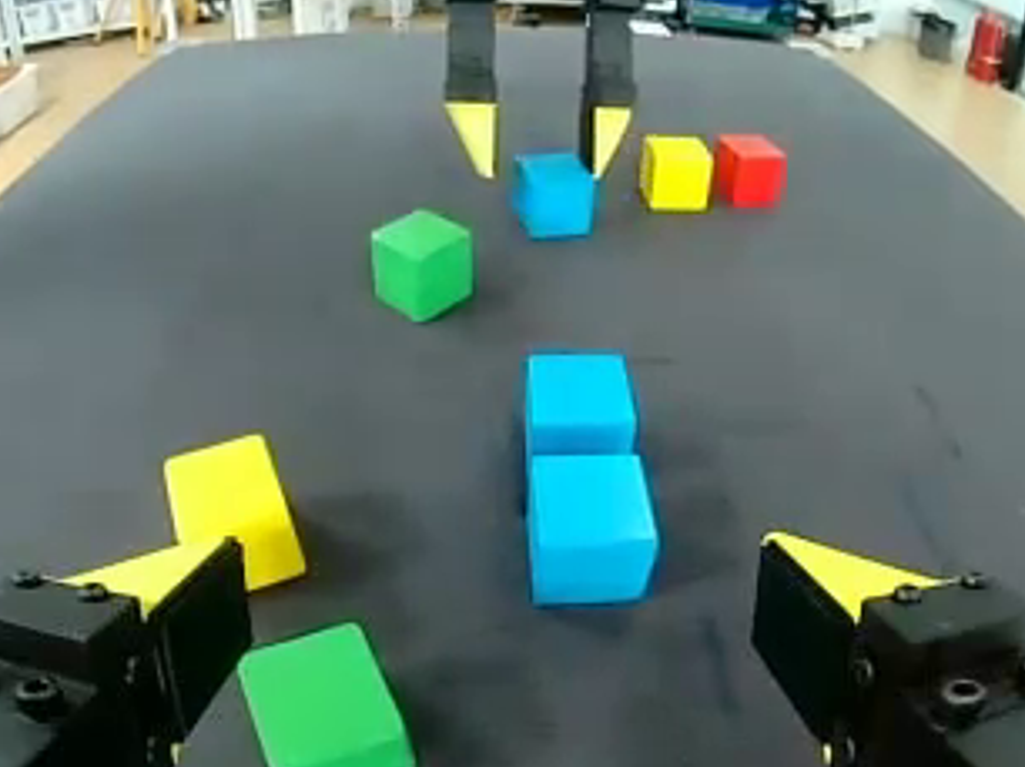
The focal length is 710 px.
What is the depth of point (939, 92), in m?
3.304
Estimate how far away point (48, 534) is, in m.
0.180
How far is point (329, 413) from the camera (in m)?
0.236
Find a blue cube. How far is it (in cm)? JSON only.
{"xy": [591, 514], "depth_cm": 17.1}
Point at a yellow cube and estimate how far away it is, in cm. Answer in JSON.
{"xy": [674, 162], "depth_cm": 35.1}
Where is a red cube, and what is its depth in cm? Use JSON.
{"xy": [748, 162], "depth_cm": 36.0}
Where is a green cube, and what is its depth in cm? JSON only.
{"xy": [323, 708], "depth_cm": 12.3}
